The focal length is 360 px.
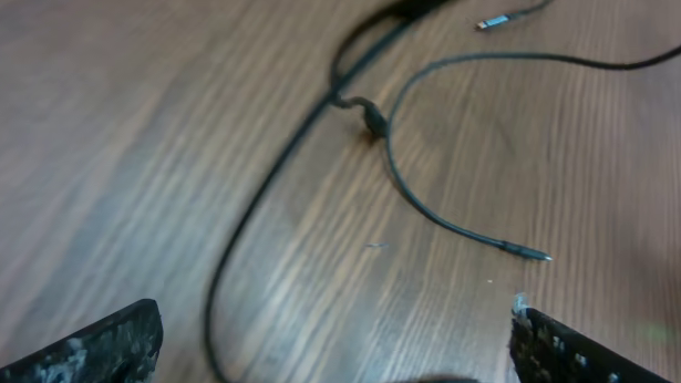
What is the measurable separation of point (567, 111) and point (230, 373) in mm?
375

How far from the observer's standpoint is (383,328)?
0.737 feet

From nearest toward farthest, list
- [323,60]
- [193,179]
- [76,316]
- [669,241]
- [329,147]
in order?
[76,316] → [193,179] → [329,147] → [323,60] → [669,241]

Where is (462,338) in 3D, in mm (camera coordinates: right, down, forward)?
(82, 99, 239)

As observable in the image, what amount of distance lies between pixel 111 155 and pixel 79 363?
173mm

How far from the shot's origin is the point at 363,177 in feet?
0.838

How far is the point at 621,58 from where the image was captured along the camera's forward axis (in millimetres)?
423

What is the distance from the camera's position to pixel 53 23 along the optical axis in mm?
221

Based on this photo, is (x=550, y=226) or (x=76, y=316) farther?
(x=550, y=226)

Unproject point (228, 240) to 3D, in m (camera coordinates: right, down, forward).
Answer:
(-0.066, 0.029, 0.212)

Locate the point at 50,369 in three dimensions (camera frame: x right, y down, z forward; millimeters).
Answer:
(-49, 30, 60)

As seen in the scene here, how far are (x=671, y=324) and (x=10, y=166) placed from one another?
49.3 centimetres

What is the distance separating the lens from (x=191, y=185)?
0.707 feet

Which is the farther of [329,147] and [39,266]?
[329,147]

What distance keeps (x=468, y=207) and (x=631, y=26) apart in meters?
0.397

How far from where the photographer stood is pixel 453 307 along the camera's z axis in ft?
0.802

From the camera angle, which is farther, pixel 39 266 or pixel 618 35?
pixel 618 35

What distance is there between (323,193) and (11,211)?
16.8cm

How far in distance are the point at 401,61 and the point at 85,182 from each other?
0.243 m

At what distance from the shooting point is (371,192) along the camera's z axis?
254 millimetres

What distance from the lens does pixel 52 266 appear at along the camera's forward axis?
181 mm

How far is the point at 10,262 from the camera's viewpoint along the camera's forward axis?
6.92 inches

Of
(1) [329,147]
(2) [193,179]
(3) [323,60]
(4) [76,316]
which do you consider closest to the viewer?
(4) [76,316]
